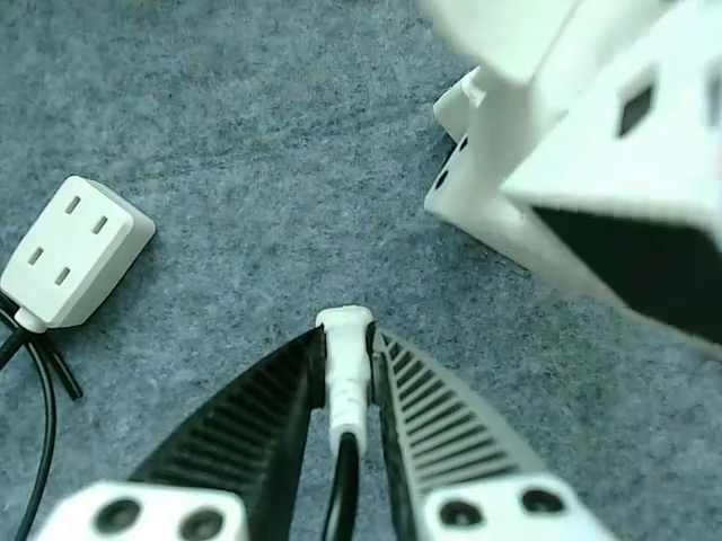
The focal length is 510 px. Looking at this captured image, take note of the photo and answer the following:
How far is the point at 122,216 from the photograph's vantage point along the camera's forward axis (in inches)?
6.94

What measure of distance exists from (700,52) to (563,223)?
0.024 metres

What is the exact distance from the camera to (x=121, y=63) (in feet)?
0.645

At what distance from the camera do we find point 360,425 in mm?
111

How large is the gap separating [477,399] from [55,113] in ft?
0.629

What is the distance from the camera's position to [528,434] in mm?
187

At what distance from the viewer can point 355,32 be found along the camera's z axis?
192mm

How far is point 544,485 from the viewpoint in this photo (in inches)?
3.02

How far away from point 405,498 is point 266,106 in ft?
0.508

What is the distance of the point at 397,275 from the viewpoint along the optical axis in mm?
191

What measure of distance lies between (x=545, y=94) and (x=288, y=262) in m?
0.130

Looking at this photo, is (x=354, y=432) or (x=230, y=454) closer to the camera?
(x=230, y=454)

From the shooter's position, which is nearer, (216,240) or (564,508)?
(564,508)

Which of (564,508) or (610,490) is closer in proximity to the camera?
(564,508)

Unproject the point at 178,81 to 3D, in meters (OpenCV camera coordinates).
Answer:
(-0.069, -0.072, 0.195)

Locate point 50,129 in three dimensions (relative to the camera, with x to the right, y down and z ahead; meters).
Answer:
(-0.120, -0.055, 0.198)

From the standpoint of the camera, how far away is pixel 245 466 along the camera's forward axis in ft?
0.278
